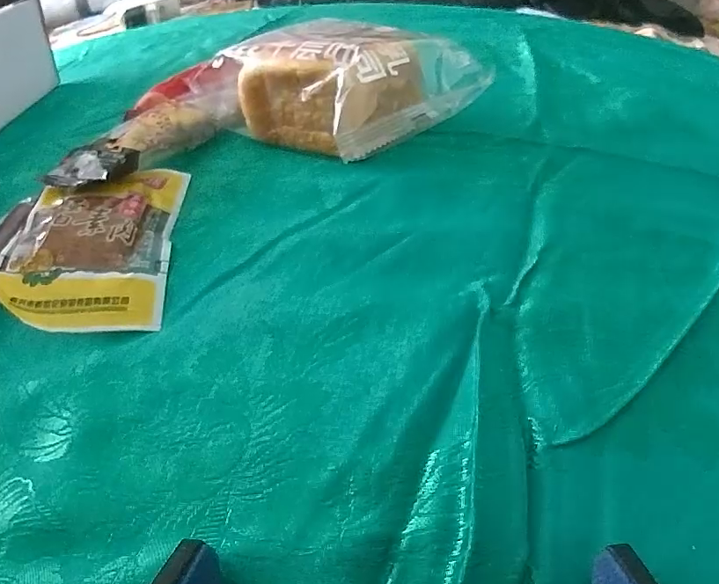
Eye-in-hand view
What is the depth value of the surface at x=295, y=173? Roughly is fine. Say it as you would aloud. Twenty-four centimetres.
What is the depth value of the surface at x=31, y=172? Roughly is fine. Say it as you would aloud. Thirty centimetres.
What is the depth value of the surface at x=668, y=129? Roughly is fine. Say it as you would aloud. Twenty-eight centimetres.
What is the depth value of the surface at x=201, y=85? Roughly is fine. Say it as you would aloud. Twenty-six centimetres.
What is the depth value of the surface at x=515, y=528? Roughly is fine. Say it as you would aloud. Eleven centimetres.
